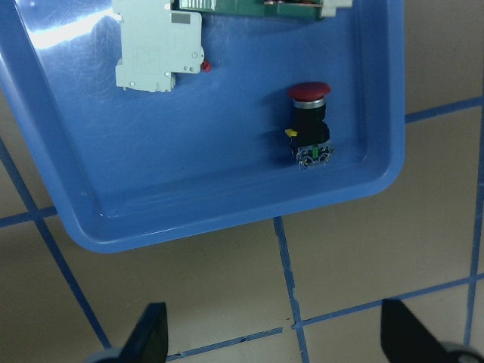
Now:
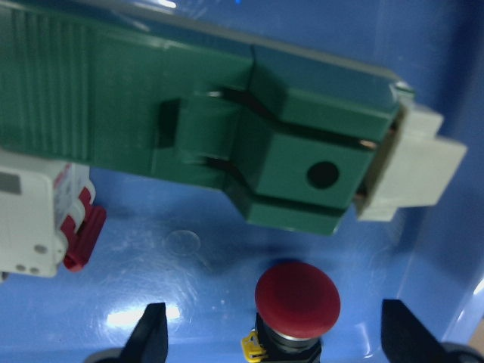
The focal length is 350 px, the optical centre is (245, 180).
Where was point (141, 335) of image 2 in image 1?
on the gripper
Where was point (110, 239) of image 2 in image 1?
[206, 88]
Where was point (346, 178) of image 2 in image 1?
out of view
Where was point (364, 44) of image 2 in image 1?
out of view
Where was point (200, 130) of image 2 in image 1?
out of view
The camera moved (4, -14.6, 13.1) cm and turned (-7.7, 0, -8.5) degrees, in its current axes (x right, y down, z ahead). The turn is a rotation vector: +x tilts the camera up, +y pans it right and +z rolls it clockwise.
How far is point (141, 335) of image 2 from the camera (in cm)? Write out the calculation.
Match in image 1: it moves with the camera, so can't triangulate
Depth by eye ≈ 11.9 cm
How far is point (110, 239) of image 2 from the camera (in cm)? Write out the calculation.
Match in image 1: (206, 88)
Lens distortion: small
Without the rotation = (206, 88) rotated by (7.7, 0, 8.5) degrees = (222, 31)
Parallax in y = 31 - 239 = -208 px
Pixels from centre = 31 - 180 = -149 px
Depth = (focal length · move down - pixels from centre · move ahead) / parallax = (350 · (-14.6) - (-149) · 13.1) / (-208) = (-5110 - (-1951.9)) / (-208) = -3158.1 / (-208) = 15.2 cm
